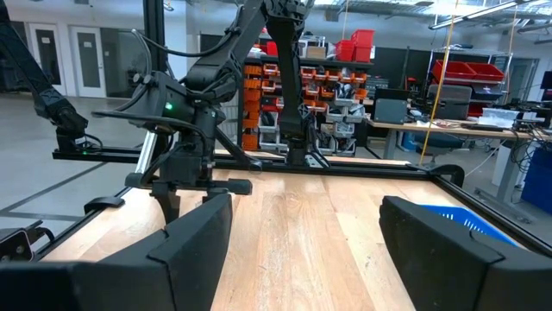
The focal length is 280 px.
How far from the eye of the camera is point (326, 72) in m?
2.21

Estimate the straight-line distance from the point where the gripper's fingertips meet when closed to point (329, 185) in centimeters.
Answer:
57.7

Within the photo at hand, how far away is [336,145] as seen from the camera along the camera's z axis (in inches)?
93.82

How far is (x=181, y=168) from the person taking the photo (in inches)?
14.47

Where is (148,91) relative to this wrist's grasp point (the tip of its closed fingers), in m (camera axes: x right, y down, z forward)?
(-0.173, -0.102, 0.242)

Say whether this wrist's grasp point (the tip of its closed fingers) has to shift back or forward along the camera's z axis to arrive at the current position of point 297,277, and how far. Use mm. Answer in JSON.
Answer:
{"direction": "forward", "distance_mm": 252}

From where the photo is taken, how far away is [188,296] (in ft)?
0.23

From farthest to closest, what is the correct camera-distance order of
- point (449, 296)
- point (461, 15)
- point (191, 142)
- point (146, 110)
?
point (461, 15), point (191, 142), point (146, 110), point (449, 296)

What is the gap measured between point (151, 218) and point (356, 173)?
508mm

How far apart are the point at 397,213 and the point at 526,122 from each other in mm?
3071

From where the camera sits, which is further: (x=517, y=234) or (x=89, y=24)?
(x=89, y=24)

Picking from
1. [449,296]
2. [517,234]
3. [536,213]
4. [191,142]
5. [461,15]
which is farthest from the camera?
[461,15]

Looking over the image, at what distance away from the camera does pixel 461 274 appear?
6.4 cm

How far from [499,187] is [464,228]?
344.7 centimetres

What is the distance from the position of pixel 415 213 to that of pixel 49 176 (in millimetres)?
3533

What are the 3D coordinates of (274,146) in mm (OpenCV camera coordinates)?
(-21, -91, 2363)

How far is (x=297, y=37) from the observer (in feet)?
1.99

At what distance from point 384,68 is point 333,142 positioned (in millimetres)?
3025

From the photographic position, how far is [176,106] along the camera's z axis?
14.52 inches

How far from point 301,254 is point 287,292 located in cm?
8.1

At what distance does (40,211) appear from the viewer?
2134 mm

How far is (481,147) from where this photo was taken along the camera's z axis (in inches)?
156.78

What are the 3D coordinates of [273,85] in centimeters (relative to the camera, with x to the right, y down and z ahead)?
(-3.0, -62.2, 244.3)

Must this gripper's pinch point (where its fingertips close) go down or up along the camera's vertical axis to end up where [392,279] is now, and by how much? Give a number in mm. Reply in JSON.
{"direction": "down", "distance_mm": 144}

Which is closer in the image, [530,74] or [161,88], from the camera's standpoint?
[161,88]

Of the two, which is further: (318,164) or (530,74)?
(530,74)

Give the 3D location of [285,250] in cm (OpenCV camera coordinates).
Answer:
(1.3, 13.9, 41.5)
